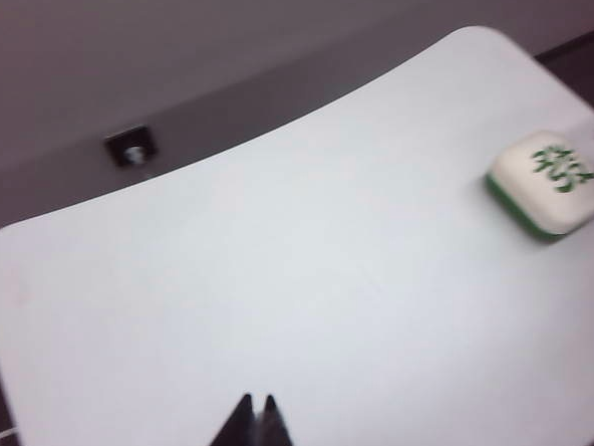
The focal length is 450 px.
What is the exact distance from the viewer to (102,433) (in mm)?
389

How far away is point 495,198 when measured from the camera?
51.3 centimetres

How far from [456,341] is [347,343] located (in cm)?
10.3

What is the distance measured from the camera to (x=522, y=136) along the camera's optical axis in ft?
1.838

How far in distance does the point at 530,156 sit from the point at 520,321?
167mm

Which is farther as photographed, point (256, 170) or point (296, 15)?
point (296, 15)

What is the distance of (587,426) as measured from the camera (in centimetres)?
39.3

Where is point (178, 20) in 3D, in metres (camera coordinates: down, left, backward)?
(-0.337, 0.198, -0.769)

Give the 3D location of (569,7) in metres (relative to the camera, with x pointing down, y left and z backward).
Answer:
(-0.663, -0.839, -1.406)

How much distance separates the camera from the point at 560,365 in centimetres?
42.0

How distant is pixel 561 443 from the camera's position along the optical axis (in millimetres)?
386

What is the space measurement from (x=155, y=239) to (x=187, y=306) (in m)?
0.085

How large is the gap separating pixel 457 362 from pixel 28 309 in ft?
1.346

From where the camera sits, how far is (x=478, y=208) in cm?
50.6

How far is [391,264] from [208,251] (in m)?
0.192

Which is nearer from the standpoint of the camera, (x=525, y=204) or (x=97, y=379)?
(x=97, y=379)

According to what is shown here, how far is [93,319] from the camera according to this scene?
0.439 m

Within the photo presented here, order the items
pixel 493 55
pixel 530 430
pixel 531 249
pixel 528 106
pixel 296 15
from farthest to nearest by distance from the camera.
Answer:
1. pixel 296 15
2. pixel 493 55
3. pixel 528 106
4. pixel 531 249
5. pixel 530 430

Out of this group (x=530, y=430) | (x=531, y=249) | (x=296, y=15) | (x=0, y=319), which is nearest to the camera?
(x=530, y=430)

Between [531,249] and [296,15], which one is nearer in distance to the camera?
[531,249]

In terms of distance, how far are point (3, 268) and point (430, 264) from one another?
0.435 meters

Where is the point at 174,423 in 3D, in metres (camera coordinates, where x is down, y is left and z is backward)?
(0.173, 0.106, -0.394)

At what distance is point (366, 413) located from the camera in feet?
1.307
